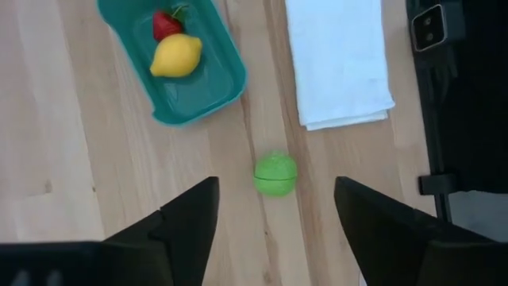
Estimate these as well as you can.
### Is the green fruit at [275, 173] to the left or right of the small red fruit at [168, 27] in the image?
right

### Looking at the picture, would you say the teal tub at [189, 96] is left or right of the white cloth at [336, 26]?
left

### For reaching the small red fruit at [168, 27], does the teal tub at [189, 96] go up or down in the picture?
up

### Picture-wise, is the green fruit at [275, 173] up or down from the small red fruit at [168, 27]?
down

### vertically in the picture, does the green fruit at [275, 173] go down or up to reach the white cloth at [336, 26]?
up

